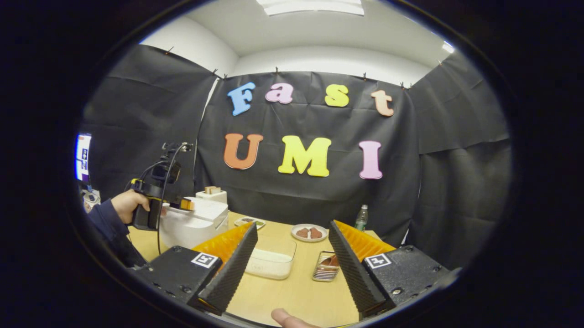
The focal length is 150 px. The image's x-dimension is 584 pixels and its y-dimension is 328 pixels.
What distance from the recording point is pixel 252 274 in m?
0.310

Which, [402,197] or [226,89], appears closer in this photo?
[402,197]

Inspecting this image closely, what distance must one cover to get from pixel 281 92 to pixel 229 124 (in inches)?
20.02

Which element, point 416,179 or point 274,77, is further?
point 274,77

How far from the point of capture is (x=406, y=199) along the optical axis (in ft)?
2.692

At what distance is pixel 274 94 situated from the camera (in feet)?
3.399

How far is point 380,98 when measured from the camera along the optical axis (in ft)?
2.992

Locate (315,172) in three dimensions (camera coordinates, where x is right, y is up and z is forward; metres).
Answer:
(0.153, -0.047, 0.962)

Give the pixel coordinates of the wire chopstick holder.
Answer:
[326, 268]

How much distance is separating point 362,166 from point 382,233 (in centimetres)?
60.9

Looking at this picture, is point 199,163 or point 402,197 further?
point 199,163

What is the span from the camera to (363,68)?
101.4cm

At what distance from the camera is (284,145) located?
101.5 centimetres

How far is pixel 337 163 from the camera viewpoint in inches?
37.25

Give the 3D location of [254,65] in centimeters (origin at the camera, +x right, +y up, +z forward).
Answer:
(-52.4, 158.6, 150.3)

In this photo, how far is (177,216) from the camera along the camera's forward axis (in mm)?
317

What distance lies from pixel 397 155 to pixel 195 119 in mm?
1600

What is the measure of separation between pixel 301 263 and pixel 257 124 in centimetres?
102.4
